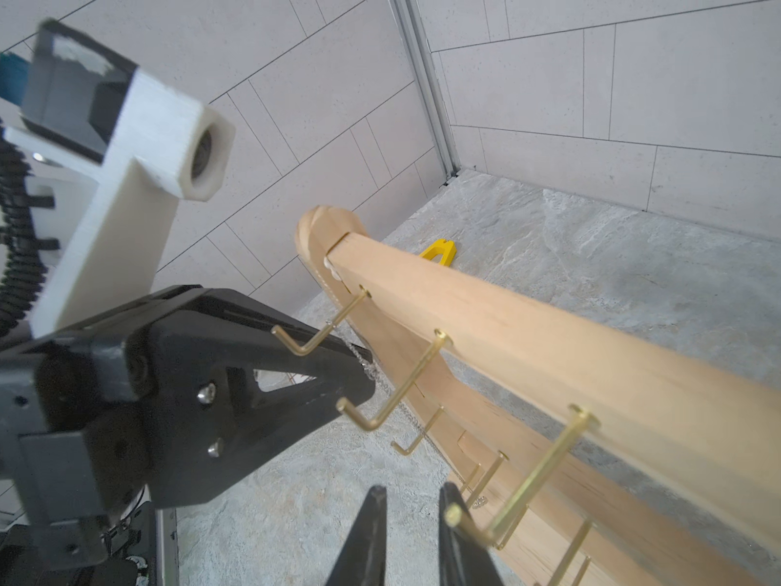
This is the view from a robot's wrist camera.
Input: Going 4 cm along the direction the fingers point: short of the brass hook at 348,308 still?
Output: yes
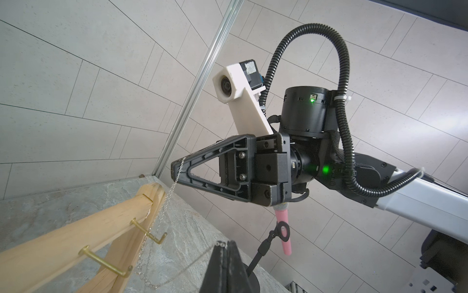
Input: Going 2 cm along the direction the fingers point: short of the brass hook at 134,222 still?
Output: yes
